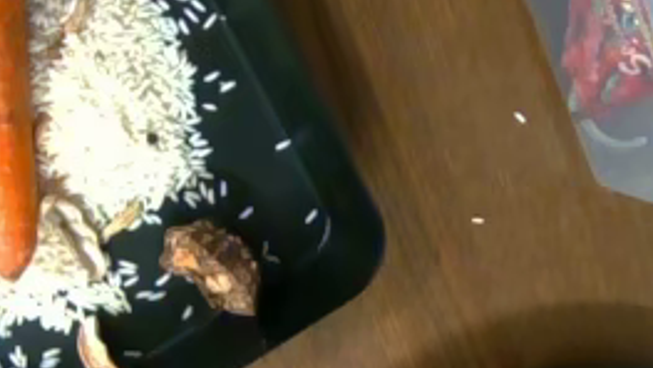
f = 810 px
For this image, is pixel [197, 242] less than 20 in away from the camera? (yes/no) yes
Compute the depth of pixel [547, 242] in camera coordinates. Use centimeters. Roughly 37.2 cm from the viewpoint.
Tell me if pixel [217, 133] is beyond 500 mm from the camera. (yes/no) no
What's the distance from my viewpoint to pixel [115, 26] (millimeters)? Looks like 300 mm.
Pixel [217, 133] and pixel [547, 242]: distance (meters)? Estimated: 0.162 m.
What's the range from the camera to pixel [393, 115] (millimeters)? Somewhere near 344 mm.
